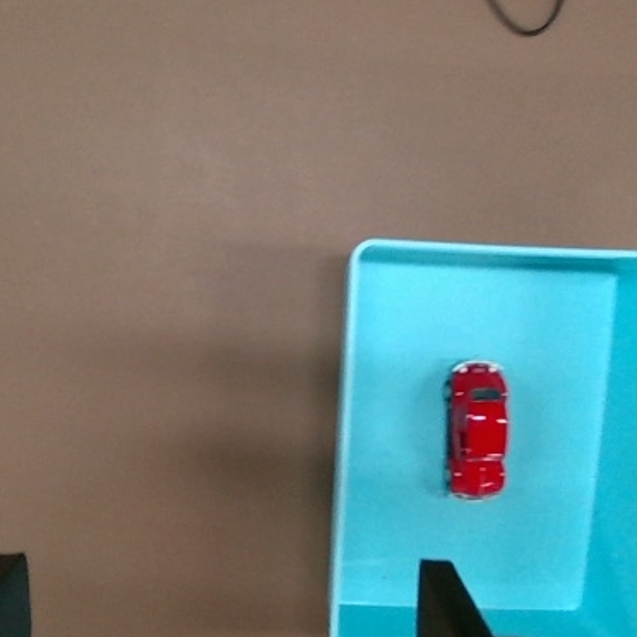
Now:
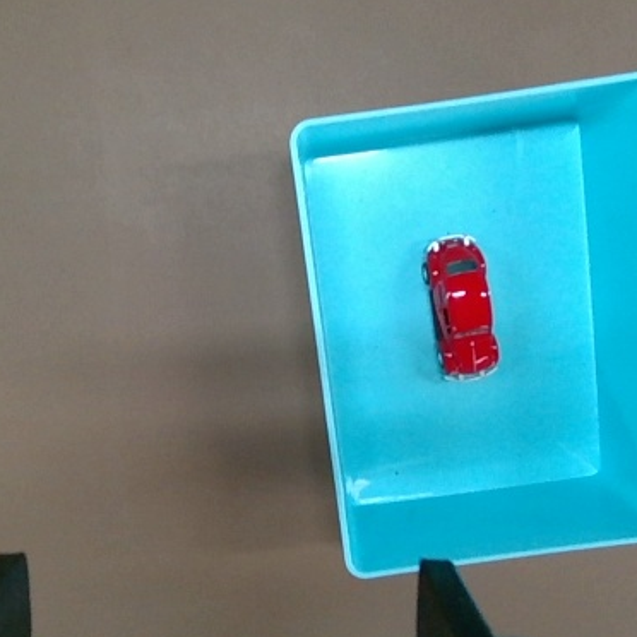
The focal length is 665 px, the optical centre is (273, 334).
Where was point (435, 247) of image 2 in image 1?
[463, 368]
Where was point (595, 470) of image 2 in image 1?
[575, 605]
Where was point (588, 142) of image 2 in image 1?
[623, 297]
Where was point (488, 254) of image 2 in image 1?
[510, 383]
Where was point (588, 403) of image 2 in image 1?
[579, 540]
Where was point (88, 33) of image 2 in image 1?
[163, 99]
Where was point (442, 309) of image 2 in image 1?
[460, 429]
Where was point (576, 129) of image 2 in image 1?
[613, 280]
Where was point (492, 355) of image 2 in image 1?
[498, 482]
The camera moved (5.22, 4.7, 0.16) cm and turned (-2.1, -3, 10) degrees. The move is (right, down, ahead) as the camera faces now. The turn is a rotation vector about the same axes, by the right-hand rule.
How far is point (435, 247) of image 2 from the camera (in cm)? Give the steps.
In image 1: (463, 368)
Lens distortion: small
Without the rotation = (463, 368) rotated by (2.1, 3, -10) degrees = (502, 307)
Shift in x = 502 - 435 = 67 px
Pixels from centre = 502 - 273 = 229 px
Depth = (focal length · move right - pixels from centre · move ahead) / shift = (665 · 5.22 - 229 · 0.16) / 67 = (3471.3 - 36.64) / 67 = 3434.66 / 67 = 51.3 cm
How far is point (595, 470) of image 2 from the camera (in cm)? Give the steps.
In image 1: (575, 605)
Lens distortion: small
Without the rotation = (575, 605) rotated by (2.1, 3, -10) degrees = (655, 524)
Shift in x = 655 - 595 = 60 px
Pixels from centre = 655 - 273 = 382 px
Depth = (focal length · move right - pixels from centre · move ahead) / shift = (665 · 5.22 - 382 · 0.16) / 60 = (3471.3 - 61.12) / 60 = 3410.18 / 60 = 56.8 cm
